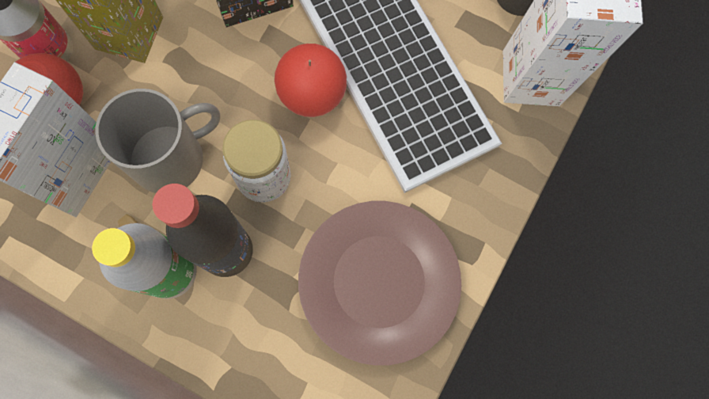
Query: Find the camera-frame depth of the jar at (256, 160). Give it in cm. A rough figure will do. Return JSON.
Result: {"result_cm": 56}
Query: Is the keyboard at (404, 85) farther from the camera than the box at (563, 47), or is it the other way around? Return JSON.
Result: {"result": "keyboard"}
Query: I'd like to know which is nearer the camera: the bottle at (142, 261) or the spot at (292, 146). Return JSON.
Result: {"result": "bottle at (142, 261)"}
